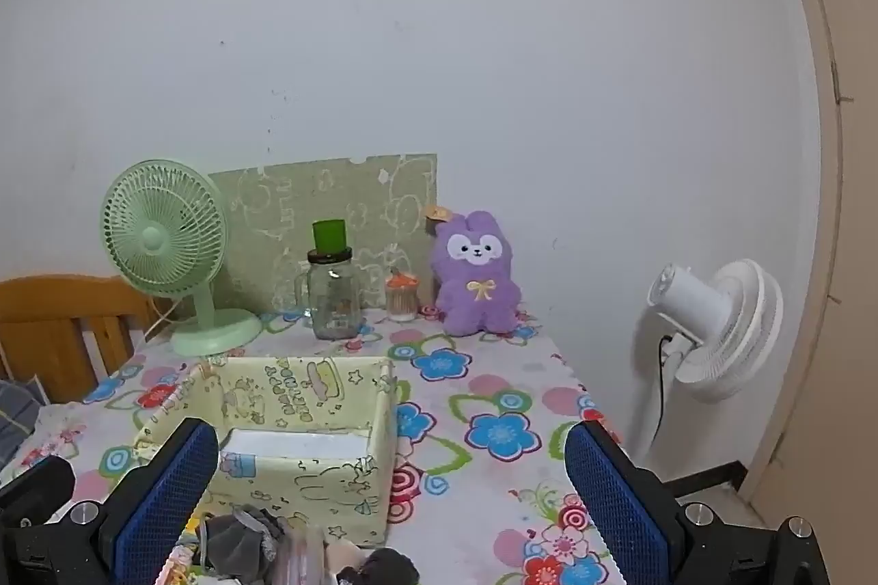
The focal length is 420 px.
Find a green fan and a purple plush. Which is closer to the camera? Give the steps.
Green fan: at (163, 221), depth ~ 52.9 cm
Purple plush: at (471, 255), depth ~ 67.0 cm
Depths: 52.9 < 67.0
Closer to the camera: green fan
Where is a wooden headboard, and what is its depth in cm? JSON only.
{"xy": [31, 314], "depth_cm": 79.2}
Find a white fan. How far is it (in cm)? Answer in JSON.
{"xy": [725, 320], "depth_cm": 58.5}
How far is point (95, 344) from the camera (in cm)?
83.4
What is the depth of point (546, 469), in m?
0.362
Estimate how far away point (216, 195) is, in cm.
55.0
